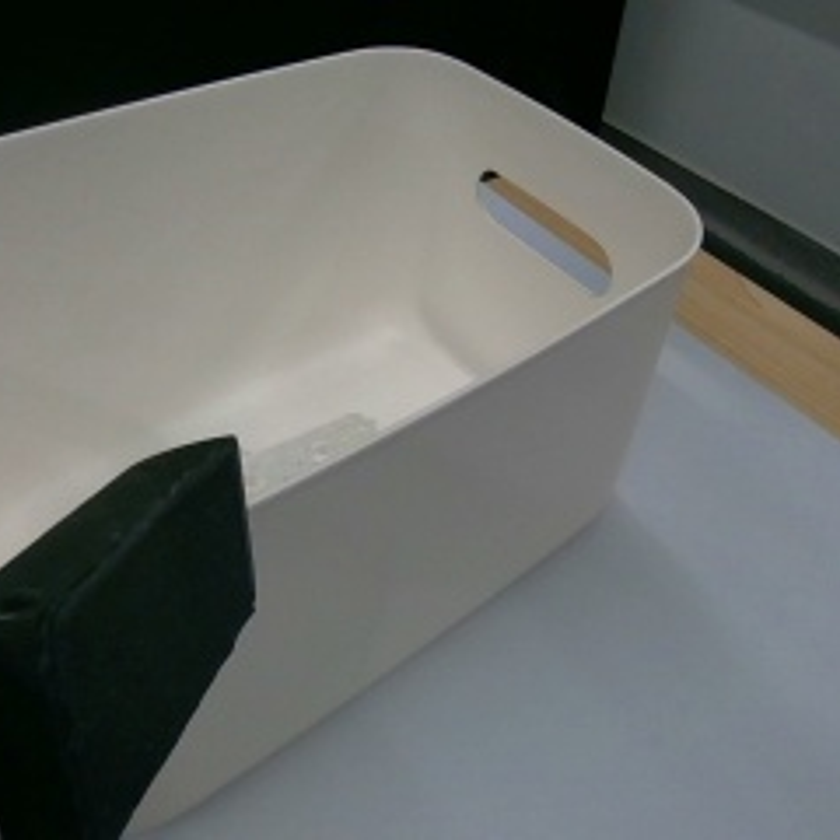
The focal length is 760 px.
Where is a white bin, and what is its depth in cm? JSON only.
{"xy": [215, 260], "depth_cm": 32.5}
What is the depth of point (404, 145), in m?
0.341
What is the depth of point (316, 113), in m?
0.312
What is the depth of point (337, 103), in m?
0.314
